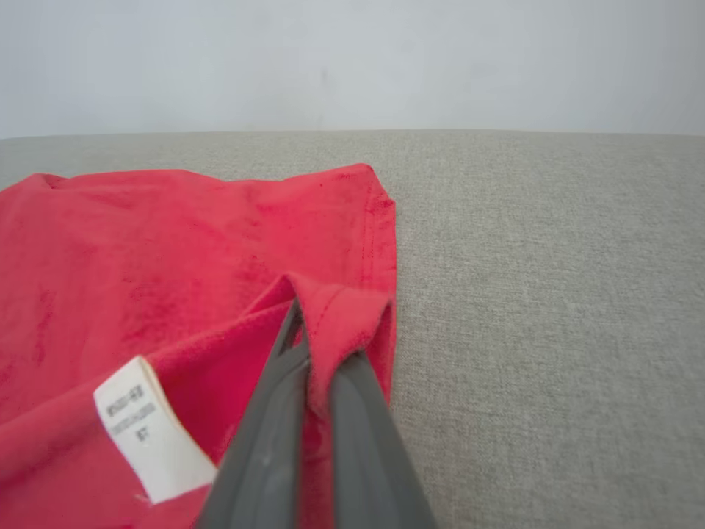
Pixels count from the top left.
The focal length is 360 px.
please estimate depth for pixel (692,371)
A rough figure will do. Tell me briefly.

I'd say 136 mm.

From where this photo was taken, how far away is pixel (393,78)? A rough figure will do. Tell me briefly.

Depth: 460 mm.

Relative to the camera, is pixel (209,153) farther off than pixel (286,222)? (Y/N)

Y

Pixel (332,183) — depth? A rough figure will do. Tell me briefly.

The camera is 218 mm from pixel (332,183).

I wonder if pixel (500,346) is further away from the camera than pixel (463,250). (Y/N)

N

